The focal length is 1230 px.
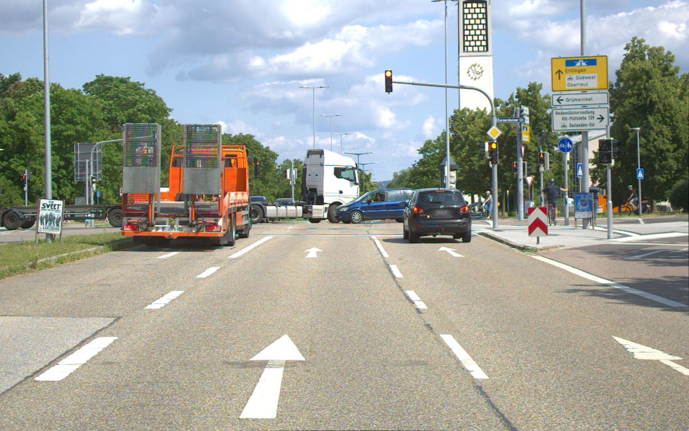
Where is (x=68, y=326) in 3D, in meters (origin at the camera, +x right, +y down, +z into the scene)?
(-3.11, 1.30, 13.94)

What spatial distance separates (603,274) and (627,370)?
12.4 metres

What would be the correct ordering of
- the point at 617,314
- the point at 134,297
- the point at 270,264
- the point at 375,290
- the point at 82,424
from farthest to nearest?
the point at 270,264, the point at 375,290, the point at 134,297, the point at 617,314, the point at 82,424

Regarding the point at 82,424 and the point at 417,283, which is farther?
the point at 417,283

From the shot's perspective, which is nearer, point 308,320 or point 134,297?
point 308,320

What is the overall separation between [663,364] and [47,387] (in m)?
5.42

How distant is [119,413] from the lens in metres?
8.51

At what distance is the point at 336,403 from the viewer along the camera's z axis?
888 cm

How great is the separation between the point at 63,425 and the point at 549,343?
6098mm

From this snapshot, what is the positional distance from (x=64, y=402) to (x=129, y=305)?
24.8 ft

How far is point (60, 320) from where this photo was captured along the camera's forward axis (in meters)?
14.6

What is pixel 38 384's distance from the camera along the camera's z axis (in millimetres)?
9910

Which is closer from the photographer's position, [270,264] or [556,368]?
[556,368]

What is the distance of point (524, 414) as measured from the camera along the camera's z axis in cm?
871

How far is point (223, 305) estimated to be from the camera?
16.6 m

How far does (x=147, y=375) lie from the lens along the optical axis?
1031cm

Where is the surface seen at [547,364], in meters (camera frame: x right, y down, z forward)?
(1.85, 1.37, 11.10)

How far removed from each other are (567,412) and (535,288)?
1106cm

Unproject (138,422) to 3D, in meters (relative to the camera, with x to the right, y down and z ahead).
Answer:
(-1.36, 1.40, 8.21)

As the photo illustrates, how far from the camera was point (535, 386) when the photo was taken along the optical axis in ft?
32.2

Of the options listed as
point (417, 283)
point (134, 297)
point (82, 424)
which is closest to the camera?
point (82, 424)

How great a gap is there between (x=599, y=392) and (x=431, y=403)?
153 cm

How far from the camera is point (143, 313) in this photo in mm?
15341
